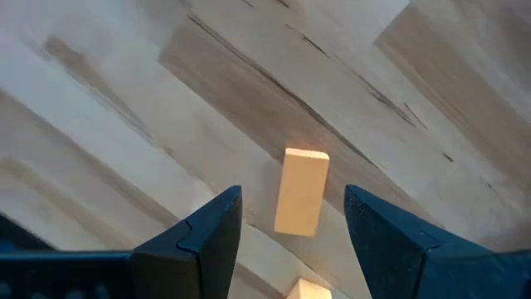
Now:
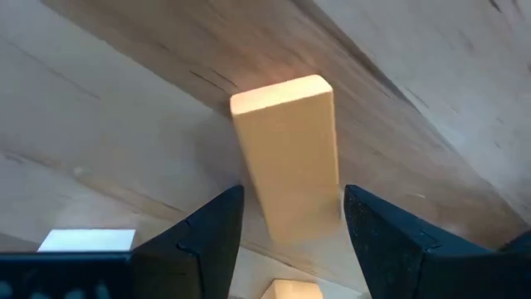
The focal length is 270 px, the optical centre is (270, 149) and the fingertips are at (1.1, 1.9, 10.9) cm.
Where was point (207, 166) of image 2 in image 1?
[266, 186]
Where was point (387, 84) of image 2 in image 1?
[366, 159]
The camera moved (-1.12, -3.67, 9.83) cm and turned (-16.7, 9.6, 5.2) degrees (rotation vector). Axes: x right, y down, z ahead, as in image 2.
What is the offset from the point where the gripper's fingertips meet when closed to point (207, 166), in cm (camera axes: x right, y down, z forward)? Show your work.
Same point in image 1: (266, 186)
Lens distortion: small
Corrected for the turn = (266, 186) rotated by (16.7, -9.6, -5.2) degrees = (220, 109)
Parallax in y = 109 - 166 = -57 px
Pixels from centre = 109 - 149 = -40 px
Depth = (focal length * move down - pixels from centre * move ahead) / parallax = (270 * (-3.67) - (-40) * 9.83) / (-57) = (-990.9 - (-393.2)) / (-57) = -597.7 / (-57) = 10.5 cm
Right of the camera = (x - centre x) * depth / focal length = (207 - 270) * 10.5 / 270 = -2.5 cm
Down from the camera = (y - centre y) * depth / focal length = (166 - 149) * 10.5 / 270 = 0.7 cm
Offset = (right, down, depth) - fingertips = (-2.5, 0.7, 10.5) - (1.1, 1.9, 10.9) = (-3.6, -1.2, -0.4) cm
Between the fingers? maybe
